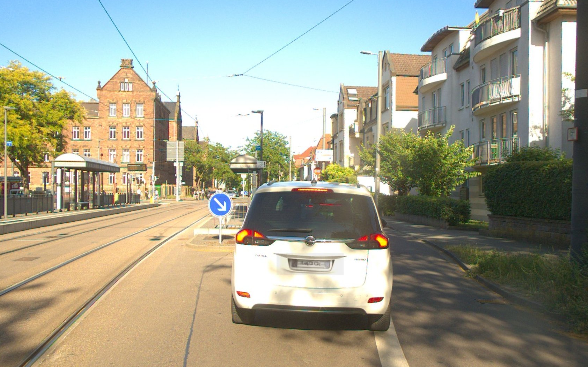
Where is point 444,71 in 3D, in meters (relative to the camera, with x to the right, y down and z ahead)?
(10.23, -7.27, 38.54)

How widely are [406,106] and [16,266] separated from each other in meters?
42.5

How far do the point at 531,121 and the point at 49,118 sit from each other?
152 feet

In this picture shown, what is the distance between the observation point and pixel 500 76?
92.3ft

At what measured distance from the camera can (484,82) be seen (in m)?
28.0

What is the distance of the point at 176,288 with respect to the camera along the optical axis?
8888 millimetres

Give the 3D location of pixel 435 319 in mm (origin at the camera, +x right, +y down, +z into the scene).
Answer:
(1770, 1629, 7075)

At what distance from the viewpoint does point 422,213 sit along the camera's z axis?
2661 centimetres

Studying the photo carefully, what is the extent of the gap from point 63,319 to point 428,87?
3471 centimetres

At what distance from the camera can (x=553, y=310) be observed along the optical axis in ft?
25.0

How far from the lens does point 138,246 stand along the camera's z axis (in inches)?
612

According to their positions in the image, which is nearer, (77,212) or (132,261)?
(132,261)

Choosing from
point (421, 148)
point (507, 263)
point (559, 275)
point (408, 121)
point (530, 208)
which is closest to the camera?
point (559, 275)

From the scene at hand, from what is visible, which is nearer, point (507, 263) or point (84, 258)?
point (507, 263)

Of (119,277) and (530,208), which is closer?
(119,277)

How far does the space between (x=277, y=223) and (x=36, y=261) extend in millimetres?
8318

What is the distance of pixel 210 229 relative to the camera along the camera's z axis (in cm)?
1759

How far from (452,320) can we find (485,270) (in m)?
4.23

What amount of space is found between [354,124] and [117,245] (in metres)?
50.3

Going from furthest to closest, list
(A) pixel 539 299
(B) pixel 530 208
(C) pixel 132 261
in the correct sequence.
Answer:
(B) pixel 530 208 > (C) pixel 132 261 > (A) pixel 539 299

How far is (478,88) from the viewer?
101ft

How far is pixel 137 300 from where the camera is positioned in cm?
786

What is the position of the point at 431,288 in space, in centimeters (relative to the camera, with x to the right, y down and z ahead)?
(232, 170, 951)
